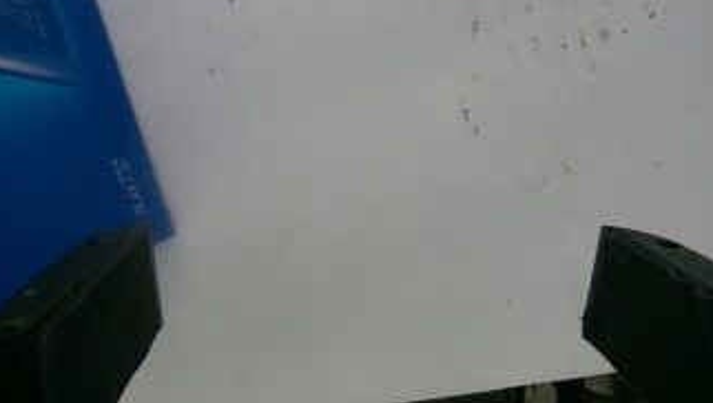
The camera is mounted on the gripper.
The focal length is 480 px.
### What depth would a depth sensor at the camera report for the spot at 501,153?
about 10.4 inches

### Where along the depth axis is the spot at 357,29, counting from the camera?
about 10.2 inches

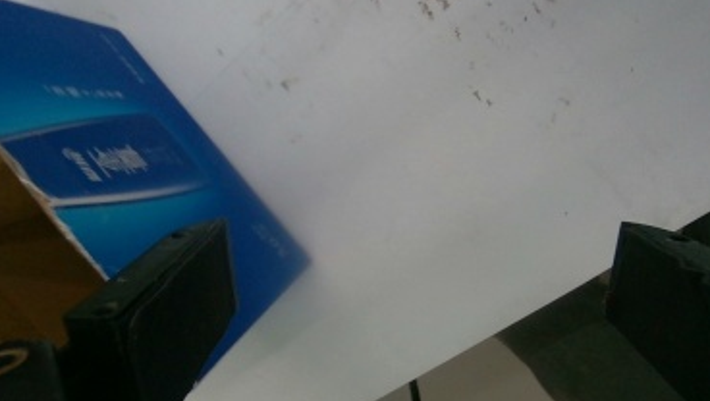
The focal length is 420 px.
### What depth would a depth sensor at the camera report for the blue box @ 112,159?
about 9.8 inches

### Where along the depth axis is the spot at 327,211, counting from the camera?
about 13.4 inches

